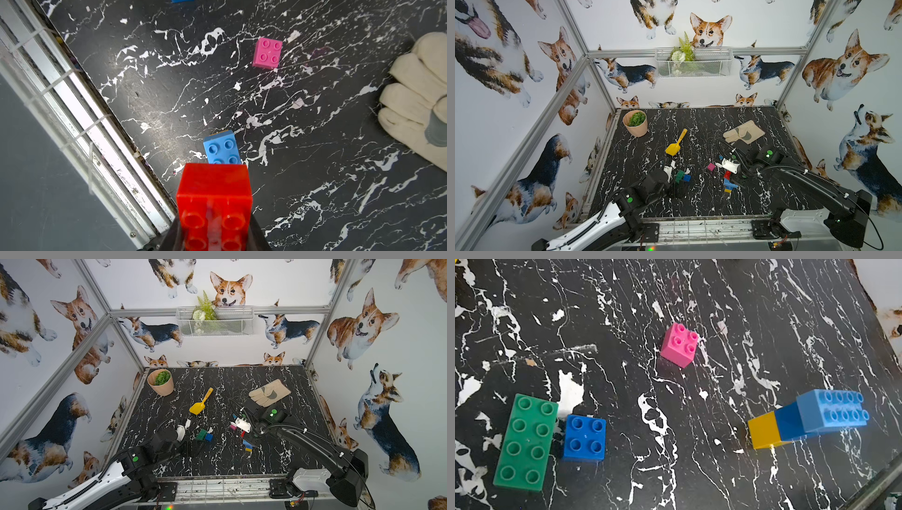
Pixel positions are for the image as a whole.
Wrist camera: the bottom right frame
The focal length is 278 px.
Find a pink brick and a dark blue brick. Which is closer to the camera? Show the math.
Pink brick: pixel (680, 344), depth ≈ 28.3 cm
Dark blue brick: pixel (583, 436), depth ≈ 21.8 cm
Compare the depths: 21.8 < 28.3
Closer: dark blue brick
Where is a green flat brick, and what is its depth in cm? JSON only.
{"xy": [526, 441], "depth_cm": 20.0}
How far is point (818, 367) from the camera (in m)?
0.42
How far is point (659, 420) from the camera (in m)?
0.27
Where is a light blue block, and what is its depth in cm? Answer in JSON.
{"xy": [806, 418], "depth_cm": 24.2}
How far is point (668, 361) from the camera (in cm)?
29.8
